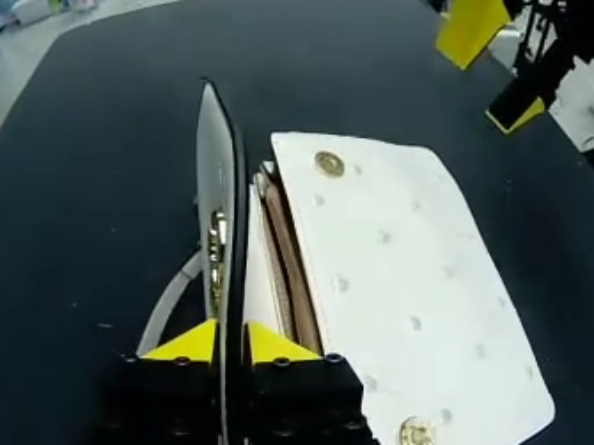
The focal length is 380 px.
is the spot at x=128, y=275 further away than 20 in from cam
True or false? false
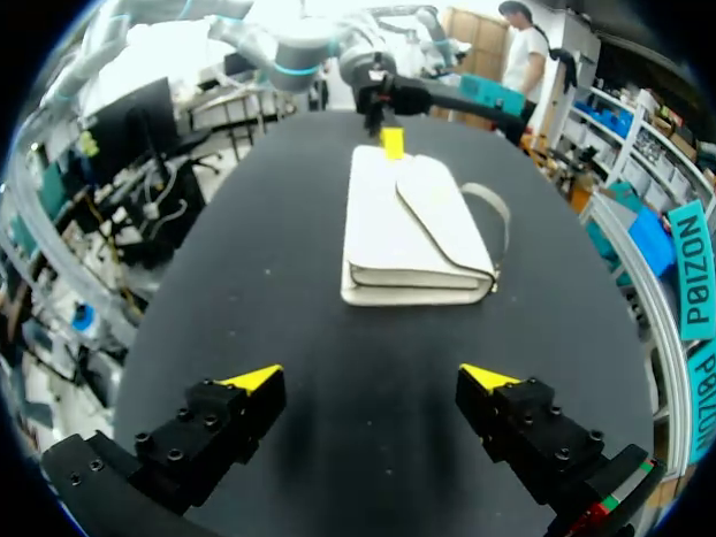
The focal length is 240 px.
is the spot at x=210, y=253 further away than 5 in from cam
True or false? true
